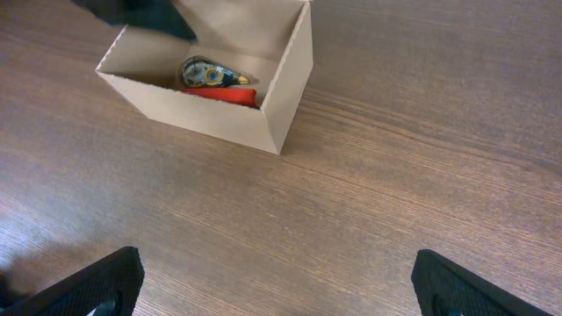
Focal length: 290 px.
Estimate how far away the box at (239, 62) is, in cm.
32.0
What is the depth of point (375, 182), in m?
0.31
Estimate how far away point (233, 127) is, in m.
0.31
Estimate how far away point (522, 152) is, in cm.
29.9
